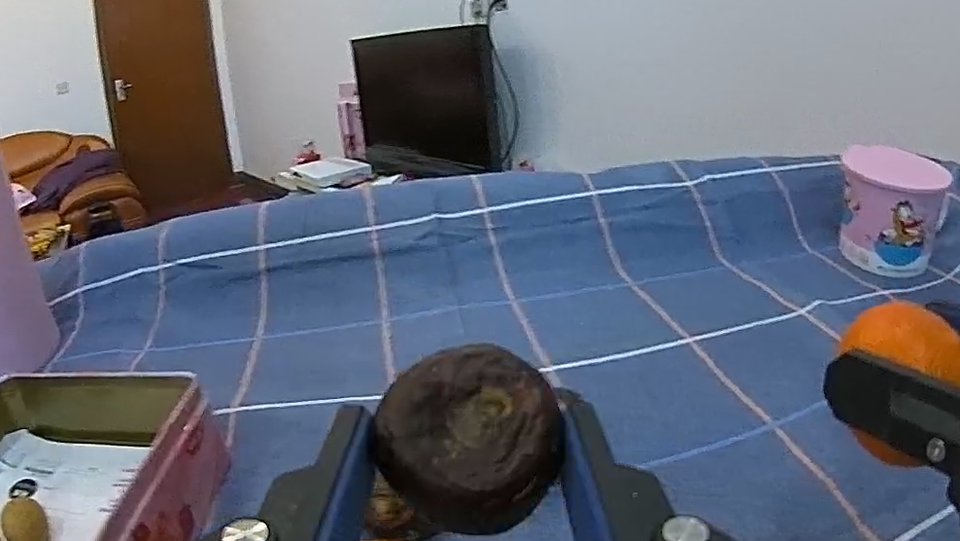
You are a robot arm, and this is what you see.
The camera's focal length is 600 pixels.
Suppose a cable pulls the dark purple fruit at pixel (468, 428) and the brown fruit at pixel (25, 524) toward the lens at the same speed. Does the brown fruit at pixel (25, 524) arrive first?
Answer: no
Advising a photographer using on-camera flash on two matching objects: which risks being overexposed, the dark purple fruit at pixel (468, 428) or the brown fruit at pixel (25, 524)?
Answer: the dark purple fruit
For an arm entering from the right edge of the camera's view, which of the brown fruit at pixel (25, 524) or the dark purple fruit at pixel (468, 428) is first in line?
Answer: the dark purple fruit
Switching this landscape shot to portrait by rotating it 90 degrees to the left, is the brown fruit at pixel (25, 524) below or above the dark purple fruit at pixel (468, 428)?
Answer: below
